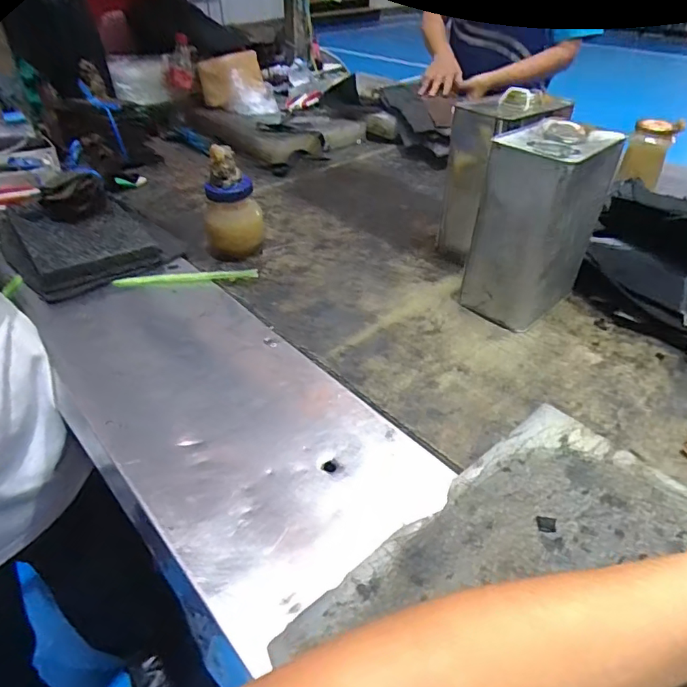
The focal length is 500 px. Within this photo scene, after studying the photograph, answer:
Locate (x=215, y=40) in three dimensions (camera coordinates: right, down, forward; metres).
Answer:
(-0.343, -0.816, 1.359)

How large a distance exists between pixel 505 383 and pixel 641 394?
15.6 cm

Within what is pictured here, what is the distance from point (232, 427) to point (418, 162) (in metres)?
0.851

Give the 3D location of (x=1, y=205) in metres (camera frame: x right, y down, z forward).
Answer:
(-0.525, -0.211, 0.775)

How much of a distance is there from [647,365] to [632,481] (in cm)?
30.5

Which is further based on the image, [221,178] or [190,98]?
[190,98]

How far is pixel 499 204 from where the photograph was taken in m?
0.603

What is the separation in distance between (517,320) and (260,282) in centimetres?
37.2

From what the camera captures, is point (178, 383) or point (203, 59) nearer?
point (178, 383)

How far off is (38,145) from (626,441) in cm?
113.6

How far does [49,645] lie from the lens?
1065mm

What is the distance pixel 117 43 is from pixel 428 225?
878mm

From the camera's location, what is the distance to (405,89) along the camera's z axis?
48.68 inches

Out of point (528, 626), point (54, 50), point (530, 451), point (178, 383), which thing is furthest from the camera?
point (54, 50)

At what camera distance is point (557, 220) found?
57.4cm

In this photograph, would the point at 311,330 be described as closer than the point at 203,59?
Yes

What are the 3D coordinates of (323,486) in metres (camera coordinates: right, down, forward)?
(-0.019, 0.137, 0.484)

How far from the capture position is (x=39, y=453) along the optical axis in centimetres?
58.5

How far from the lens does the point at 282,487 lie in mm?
489

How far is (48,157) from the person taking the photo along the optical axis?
3.237 feet

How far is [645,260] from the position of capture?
2.548 ft

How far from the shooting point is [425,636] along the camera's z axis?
8.53 inches

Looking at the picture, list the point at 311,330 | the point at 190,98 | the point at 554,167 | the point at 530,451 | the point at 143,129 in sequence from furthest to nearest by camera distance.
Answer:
the point at 190,98 > the point at 143,129 > the point at 311,330 > the point at 554,167 > the point at 530,451
